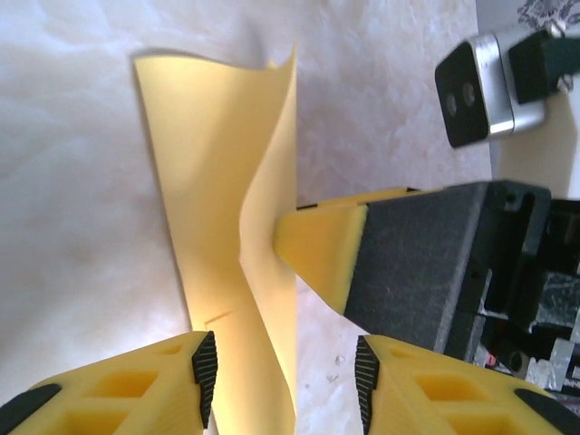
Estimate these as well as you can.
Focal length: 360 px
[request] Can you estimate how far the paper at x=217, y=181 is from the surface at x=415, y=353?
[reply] Roughly 0.101 m
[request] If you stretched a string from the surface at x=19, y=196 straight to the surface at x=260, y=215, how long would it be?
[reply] Roughly 0.074 m
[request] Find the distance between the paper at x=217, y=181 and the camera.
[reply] Roughly 0.148 m
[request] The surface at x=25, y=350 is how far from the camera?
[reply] Roughly 0.100 m
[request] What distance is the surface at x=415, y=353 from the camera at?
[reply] Roughly 0.078 m
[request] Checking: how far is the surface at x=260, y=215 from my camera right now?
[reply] Roughly 0.133 m
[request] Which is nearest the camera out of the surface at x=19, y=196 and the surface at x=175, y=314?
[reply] The surface at x=19, y=196
